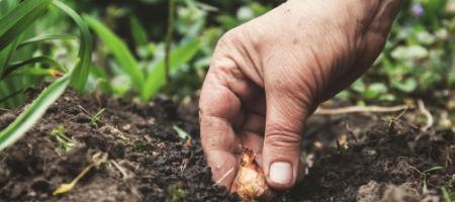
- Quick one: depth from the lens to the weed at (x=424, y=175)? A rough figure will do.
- about 22 cm
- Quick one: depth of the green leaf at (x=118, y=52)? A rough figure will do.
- about 38 cm
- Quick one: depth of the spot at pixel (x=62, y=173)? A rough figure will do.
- about 19 cm
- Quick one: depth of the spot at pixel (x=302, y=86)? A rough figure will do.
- about 22 cm
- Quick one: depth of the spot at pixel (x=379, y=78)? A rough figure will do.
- about 46 cm
